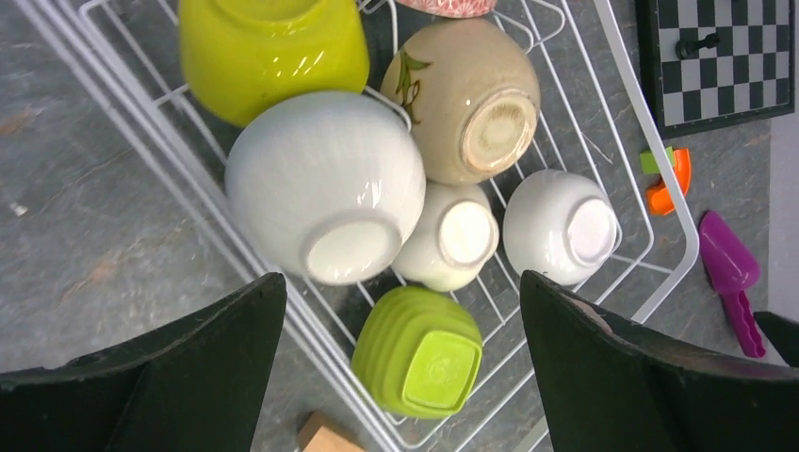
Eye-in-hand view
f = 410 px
The forward offset of the rack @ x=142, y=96 from the gripper's fingertips along the gripper's axis is 0.159 meters.
In the left-right direction, the lime green bowl @ x=417, y=357 is displaced from the claw by 0.010 meters to the right.
The estimated depth of the lime green bowl @ x=417, y=357 from the camera is 0.287 meters.
In the pointing direction, the distance still to close between the jaws and the white round bowl @ x=450, y=245 is 0.100 meters.
The lateral correction needed for the rack is to the left.
